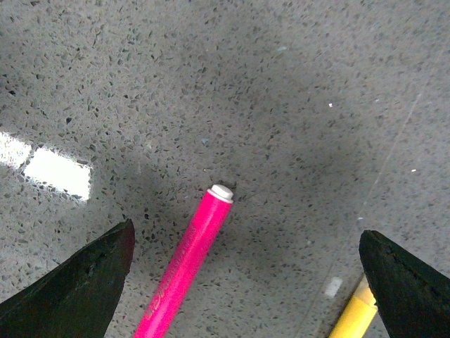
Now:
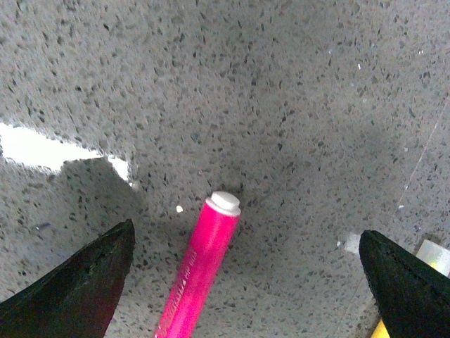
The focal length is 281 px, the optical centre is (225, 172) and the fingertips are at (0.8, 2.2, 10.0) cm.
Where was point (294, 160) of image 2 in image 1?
[277, 169]
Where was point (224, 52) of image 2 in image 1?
[232, 83]
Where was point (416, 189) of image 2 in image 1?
[373, 205]
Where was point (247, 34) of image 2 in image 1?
[250, 73]
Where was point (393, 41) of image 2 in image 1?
[356, 90]
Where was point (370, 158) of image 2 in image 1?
[336, 175]
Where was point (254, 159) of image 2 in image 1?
[246, 164]
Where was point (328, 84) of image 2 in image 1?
[306, 115]
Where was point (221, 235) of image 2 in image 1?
[215, 217]
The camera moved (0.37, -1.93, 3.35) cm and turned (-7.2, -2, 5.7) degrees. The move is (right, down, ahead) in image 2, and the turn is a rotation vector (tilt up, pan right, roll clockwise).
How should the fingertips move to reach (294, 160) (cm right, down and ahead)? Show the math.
Same point in image 1: (277, 169)
Lens distortion: small
With the camera's turn undone = (277, 169) rotated by (7.2, 2, -5.7) degrees = (285, 128)
Parallax in y = 128 - 160 = -32 px
Pixels from centre = 128 - 172 = -44 px
Depth = (focal length * move down - pixels from centre * move ahead) / parallax = (281 * (-1.93) - (-44) * 3.35) / (-32) = (-542.33 - (-147.4)) / (-32) = -394.93 / (-32) = 12.3 cm
Right of the camera = (x - centre x) * depth / focal length = (294 - 225) * 12.3 / 281 = 3.0 cm
Down from the camera = (y - centre y) * depth / focal length = (160 - 172) * 12.3 / 281 = -0.5 cm
From the fingertips = (right, down, depth) - fingertips = (3.0, -0.5, 12.3) - (0.8, 2.2, 10.0) = (2.2, -2.7, 2.3) cm
Is that point where the fingertips would close? no
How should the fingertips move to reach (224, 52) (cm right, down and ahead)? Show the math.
Same point in image 1: (232, 83)
Lens distortion: small, but the shift is too small to rely on once the turn is undone
Depth by eye ≈ 10.5 cm
Right of the camera = (x - centre x) * depth / focal length = (224 - 225) * 10.5 / 281 = 0.0 cm
Down from the camera = (y - centre y) * depth / focal length = (52 - 172) * 10.5 / 281 = -4.5 cm
From the fingertips = (right, down, depth) - fingertips = (0.0, -4.5, 10.5) - (0.8, 2.2, 10.0) = (-0.8, -6.7, 0.5) cm
Is that point where the fingertips would close? no
